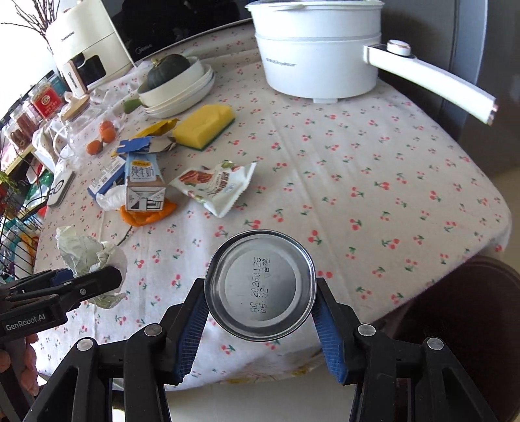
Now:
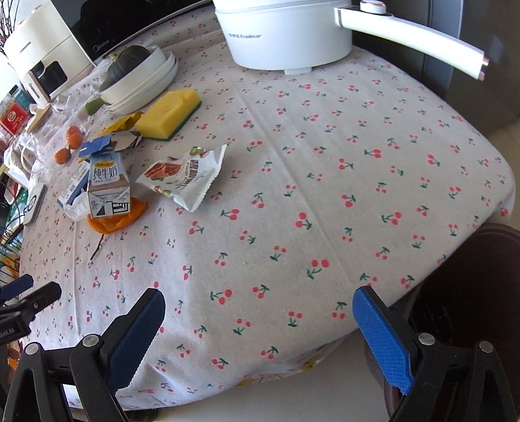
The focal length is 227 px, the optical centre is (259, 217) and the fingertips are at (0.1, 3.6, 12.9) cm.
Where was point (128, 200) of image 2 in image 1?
[162, 199]
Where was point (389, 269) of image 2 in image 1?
[382, 286]
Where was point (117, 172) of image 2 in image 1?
[153, 172]
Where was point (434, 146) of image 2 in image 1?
[438, 183]
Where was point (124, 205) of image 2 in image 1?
[157, 203]
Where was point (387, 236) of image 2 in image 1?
[384, 258]
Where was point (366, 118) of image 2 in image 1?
[381, 153]
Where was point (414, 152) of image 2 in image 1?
[419, 187]
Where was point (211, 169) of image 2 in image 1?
[240, 183]
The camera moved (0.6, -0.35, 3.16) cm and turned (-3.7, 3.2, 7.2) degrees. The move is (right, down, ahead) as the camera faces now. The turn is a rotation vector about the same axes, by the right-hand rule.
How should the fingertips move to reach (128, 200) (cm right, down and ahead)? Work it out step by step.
In image 1: (162, 199)
Lens distortion: too large to triangulate
Estimated depth ≈ 20.8 cm
Right of the camera ≈ -13.6 cm
Down from the camera ≈ -1.7 cm
From the fingertips = (right, down, depth) − fingertips = (-13.6, -1.7, 20.8) − (0.1, 3.6, 12.9) = (-13.7, -5.3, 7.9) cm
If I closed now, would that point be between the fingertips? no
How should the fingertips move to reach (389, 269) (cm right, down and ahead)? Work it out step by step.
In image 1: (382, 286)
Lens distortion: too large to triangulate
Estimated depth ≈ 14.2 cm
Right of the camera ≈ 9.4 cm
Down from the camera ≈ 3.8 cm
From the fingertips = (right, down, depth) − fingertips = (9.4, 3.8, 14.2) − (0.1, 3.6, 12.9) = (9.3, 0.2, 1.3) cm
If I closed now, would that point be between the fingertips? no
